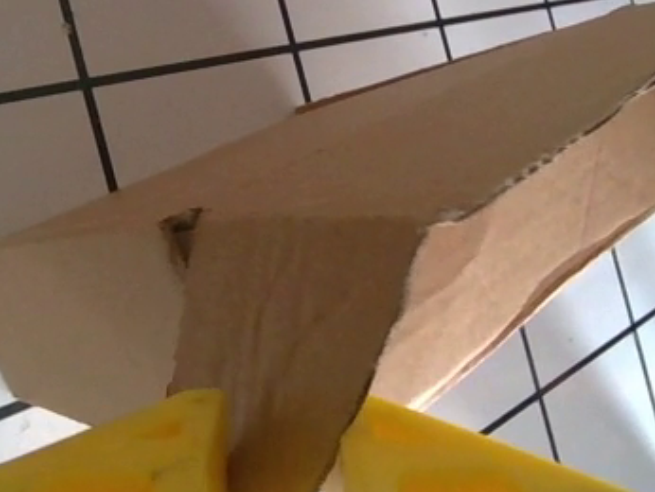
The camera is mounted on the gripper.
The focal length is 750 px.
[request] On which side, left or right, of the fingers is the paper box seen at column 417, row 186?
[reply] right
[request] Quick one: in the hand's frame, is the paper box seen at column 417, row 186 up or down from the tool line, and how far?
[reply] up: 1.2 inches
